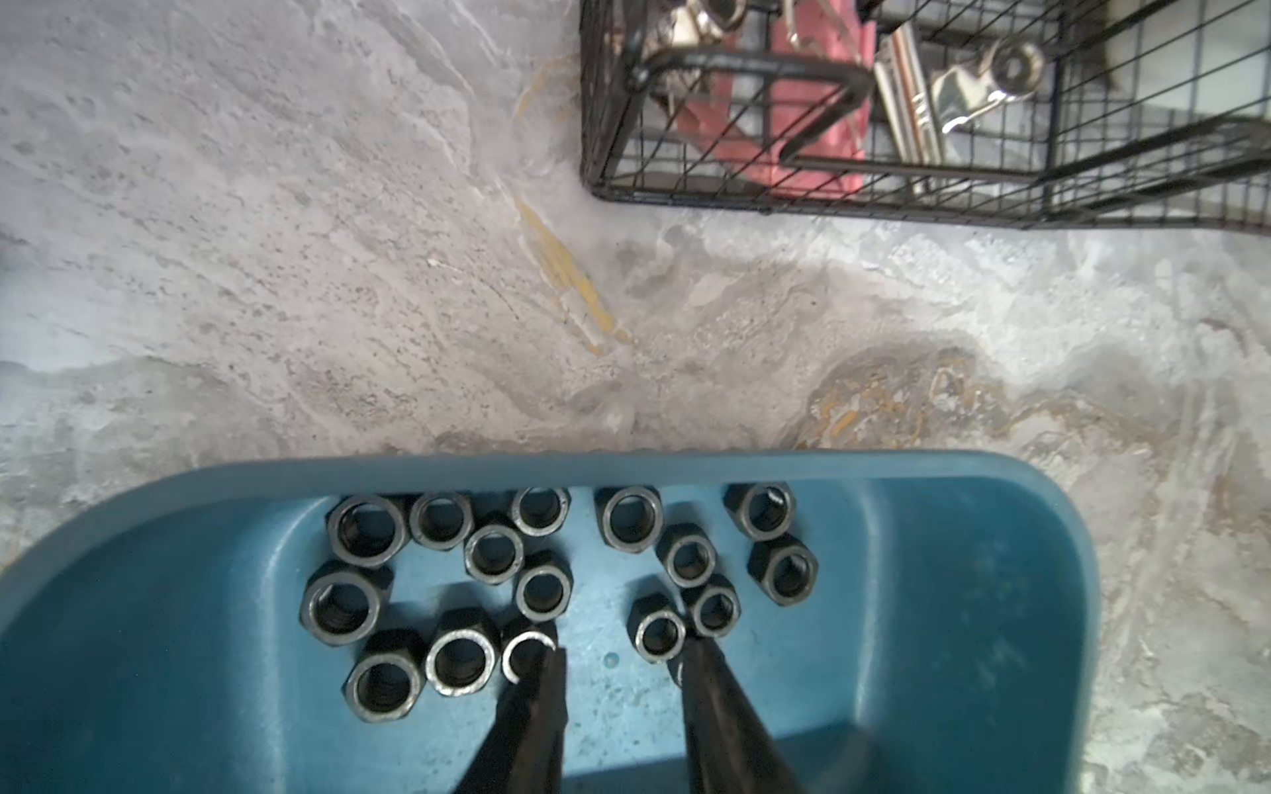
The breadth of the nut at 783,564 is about 2.4 cm.
